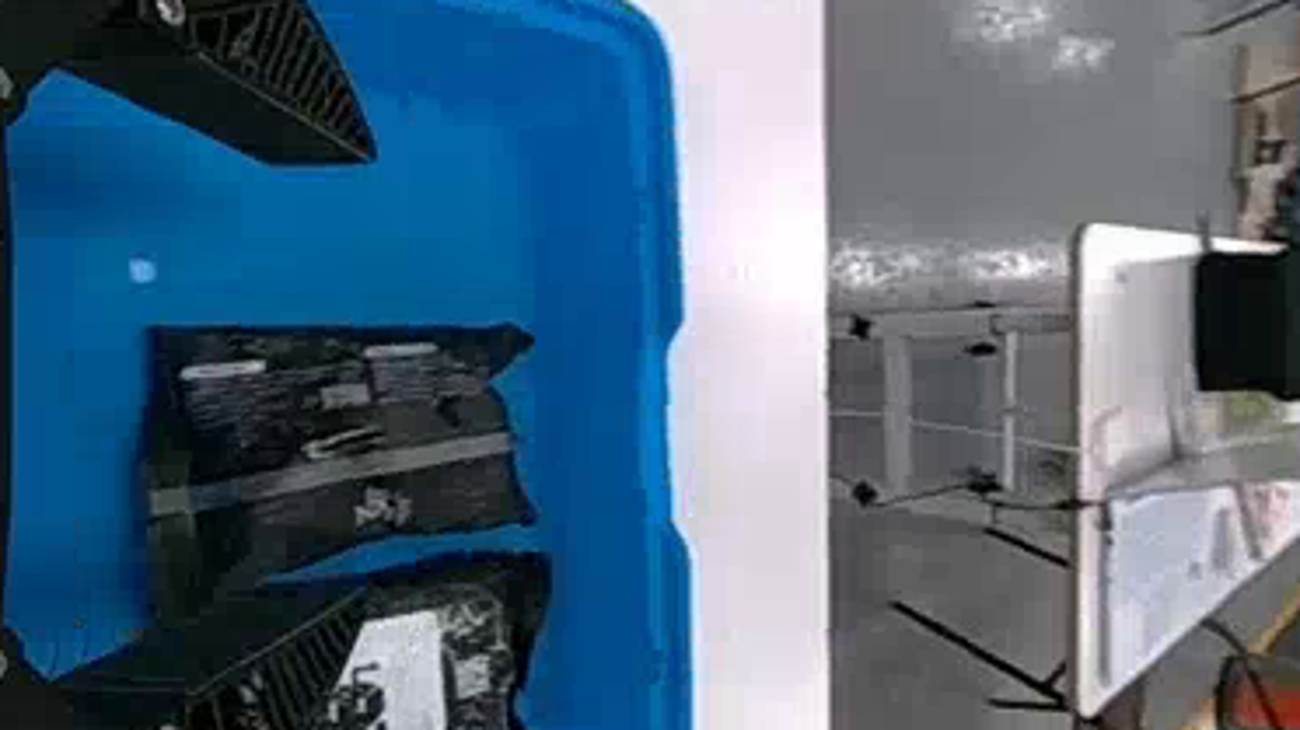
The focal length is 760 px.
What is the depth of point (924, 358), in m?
1.949
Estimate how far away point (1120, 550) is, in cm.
92.0
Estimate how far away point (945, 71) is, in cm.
195.4
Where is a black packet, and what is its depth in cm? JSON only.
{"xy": [330, 434], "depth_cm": 26.3}
